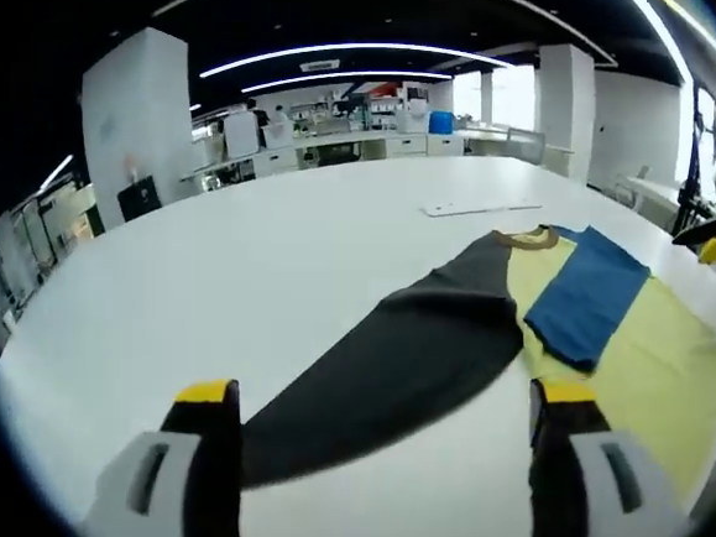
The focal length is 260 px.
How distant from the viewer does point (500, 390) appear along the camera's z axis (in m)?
0.161

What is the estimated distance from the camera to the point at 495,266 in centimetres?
29.0

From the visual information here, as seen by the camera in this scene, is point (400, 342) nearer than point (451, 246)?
Yes

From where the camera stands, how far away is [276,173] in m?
2.055

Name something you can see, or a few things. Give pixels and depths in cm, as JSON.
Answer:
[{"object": "dark grey sleeve", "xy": [395, 354], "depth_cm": 20.7}, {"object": "thin flat white strip", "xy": [481, 209], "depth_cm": 46.1}, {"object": "blue sleeve", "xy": [589, 295], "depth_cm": 21.5}, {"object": "collar", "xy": [527, 239], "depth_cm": 33.6}, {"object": "white table", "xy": [221, 267], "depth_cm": 36.8}]

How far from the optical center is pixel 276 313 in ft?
0.882

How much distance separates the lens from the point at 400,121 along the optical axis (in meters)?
2.309

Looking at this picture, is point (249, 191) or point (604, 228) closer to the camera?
point (604, 228)

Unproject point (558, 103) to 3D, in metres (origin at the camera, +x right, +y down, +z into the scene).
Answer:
(3.171, -2.769, 2.671)

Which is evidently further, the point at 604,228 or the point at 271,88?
the point at 271,88

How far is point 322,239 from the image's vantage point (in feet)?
1.332

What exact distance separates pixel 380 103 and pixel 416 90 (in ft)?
4.430

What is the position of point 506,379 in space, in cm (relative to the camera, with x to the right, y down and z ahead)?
(11.5, 8.7, 16.9)

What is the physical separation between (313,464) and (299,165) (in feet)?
7.607

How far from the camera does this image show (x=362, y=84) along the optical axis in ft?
18.208

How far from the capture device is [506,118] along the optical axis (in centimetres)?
458.4

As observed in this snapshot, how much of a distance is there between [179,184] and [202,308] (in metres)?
2.353

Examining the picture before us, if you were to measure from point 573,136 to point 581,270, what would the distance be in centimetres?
441.3
